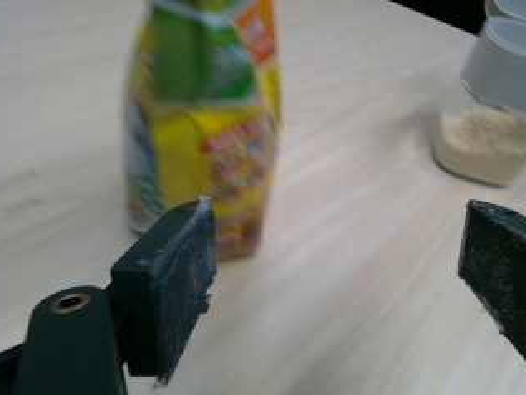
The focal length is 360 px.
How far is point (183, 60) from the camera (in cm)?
12.3
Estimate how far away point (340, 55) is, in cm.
43.6
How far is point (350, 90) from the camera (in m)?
0.374
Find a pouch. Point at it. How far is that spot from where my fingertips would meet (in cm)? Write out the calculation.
Where the fingertips would meet: at (337, 223), depth ≈ 11.4 cm
Pouch: at (204, 125), depth ≈ 13.4 cm
Ahead = object depth - fingertip depth = 13.4 - 11.4 = 2.0 cm
Right of the fingertips ≈ -4.8 cm
Down from the fingertips ≈ -3.5 cm
Distance = sqrt(ahead^2 + right^2 + down^2) = sqrt(2.0^2 + (-4.8)^2 + (-3.5)^2) = 6.3 cm
